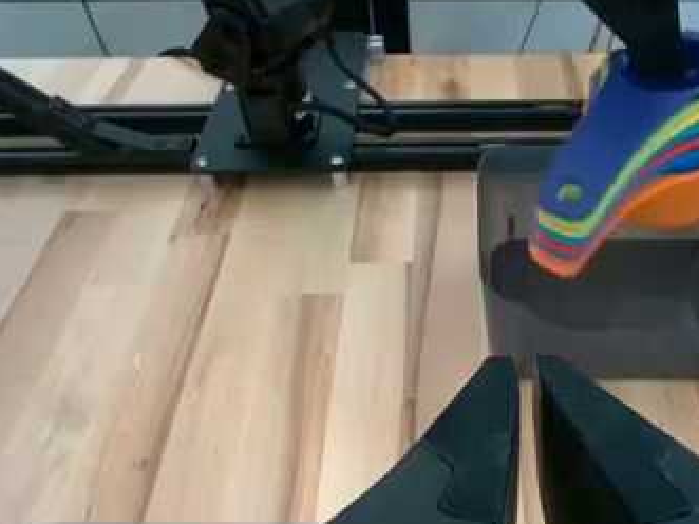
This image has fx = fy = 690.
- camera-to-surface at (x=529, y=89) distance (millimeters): 630
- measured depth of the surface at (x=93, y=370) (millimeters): 468
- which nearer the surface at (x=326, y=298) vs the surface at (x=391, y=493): surface at (x=391, y=493)
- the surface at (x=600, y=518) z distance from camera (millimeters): 66
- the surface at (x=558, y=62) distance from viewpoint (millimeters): 658
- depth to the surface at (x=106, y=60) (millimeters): 735
